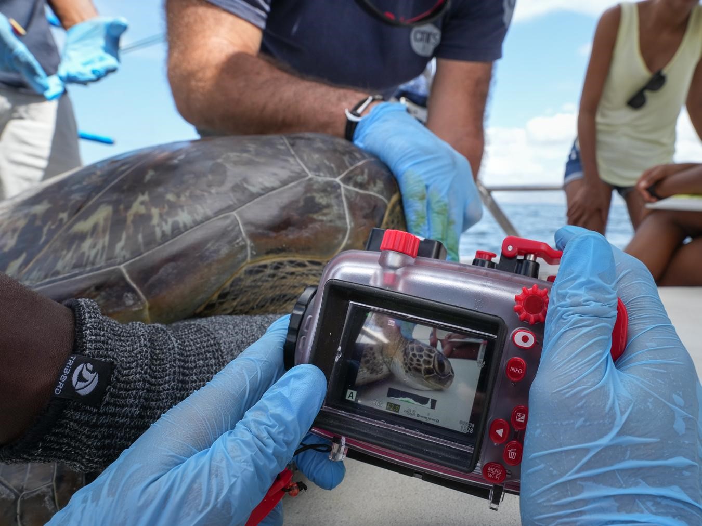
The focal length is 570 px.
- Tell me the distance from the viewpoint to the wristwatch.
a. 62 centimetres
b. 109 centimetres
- a
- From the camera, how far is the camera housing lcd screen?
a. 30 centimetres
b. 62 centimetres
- a
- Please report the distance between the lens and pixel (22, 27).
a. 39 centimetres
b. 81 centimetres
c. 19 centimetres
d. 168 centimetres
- b
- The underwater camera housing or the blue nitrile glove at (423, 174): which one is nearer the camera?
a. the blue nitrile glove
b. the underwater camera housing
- b
